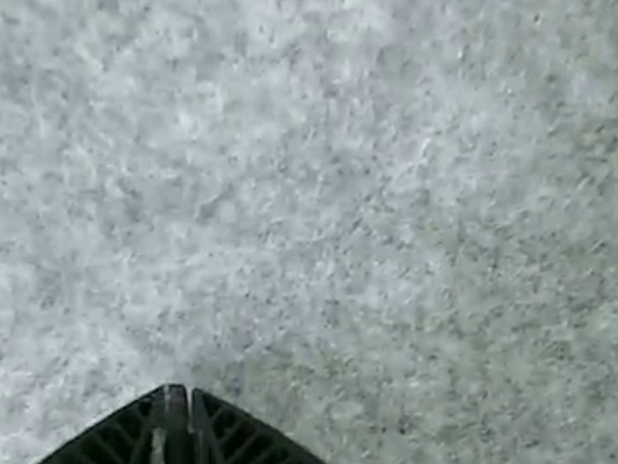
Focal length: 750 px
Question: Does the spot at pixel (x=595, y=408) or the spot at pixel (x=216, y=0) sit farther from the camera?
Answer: The spot at pixel (x=595, y=408)

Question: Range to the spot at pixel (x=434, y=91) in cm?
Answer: 13.6 cm

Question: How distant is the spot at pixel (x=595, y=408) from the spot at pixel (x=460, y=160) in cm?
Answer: 5.6 cm

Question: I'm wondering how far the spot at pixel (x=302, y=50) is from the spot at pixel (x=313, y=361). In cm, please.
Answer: 5.5 cm

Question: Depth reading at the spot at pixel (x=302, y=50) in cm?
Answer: 13.0 cm

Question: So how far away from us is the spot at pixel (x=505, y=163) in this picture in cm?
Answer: 14.0 cm

